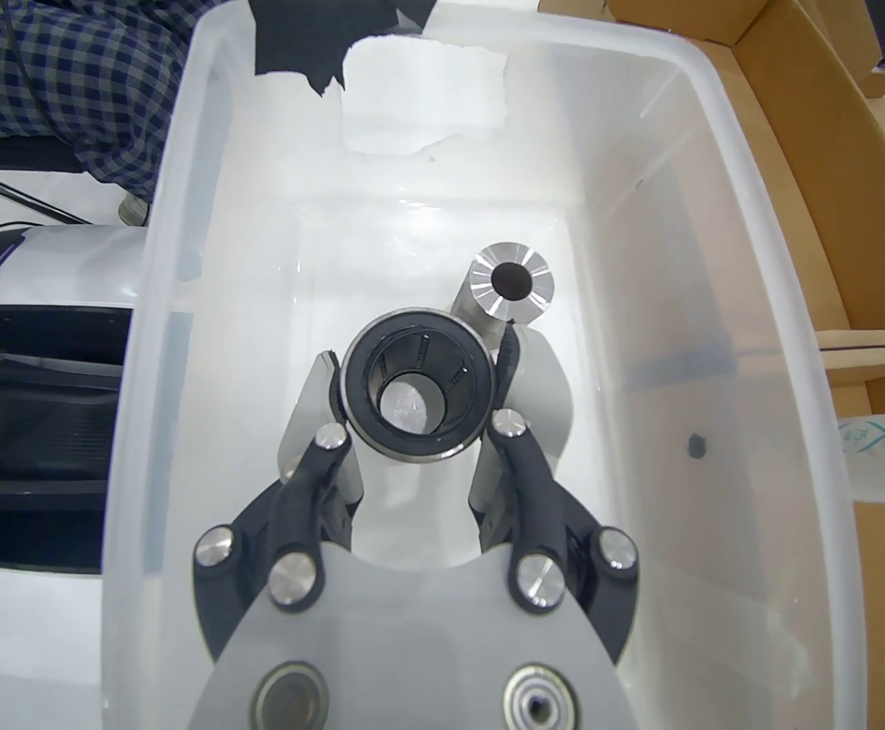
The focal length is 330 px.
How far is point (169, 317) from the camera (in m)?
0.086
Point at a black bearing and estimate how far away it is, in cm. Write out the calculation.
Pixel: (363, 374)
Endpoints: (418, 307), (418, 462)
Span in the image = 462 - 307 = 155 px
True span ≈ 5.1 cm
Distance from the camera = focal length * true span / span in the image = 330 * 5.1 / 155 = 10.9 cm
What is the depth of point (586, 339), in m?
0.192
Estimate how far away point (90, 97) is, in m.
0.293
